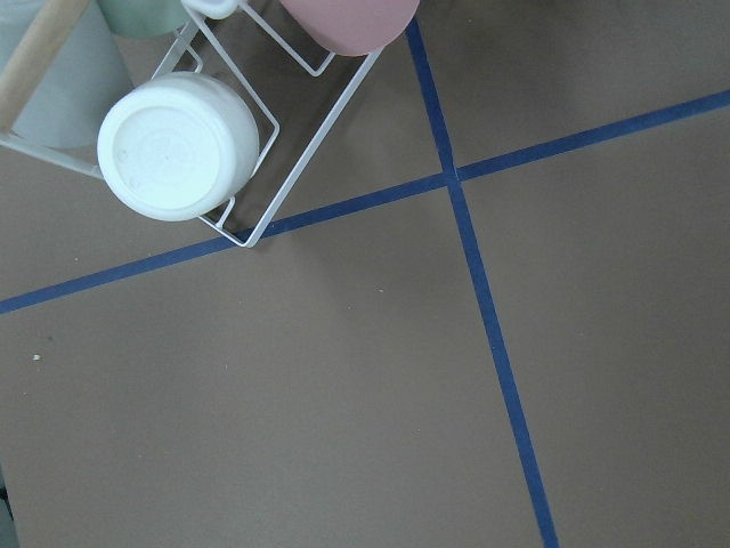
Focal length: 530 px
(1) Where in the image do you see a cup rack, and how far from the camera (in millimeters)?
Solution: (305, 162), 375 millimetres
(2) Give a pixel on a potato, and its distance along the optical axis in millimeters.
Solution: Can't see any potato.
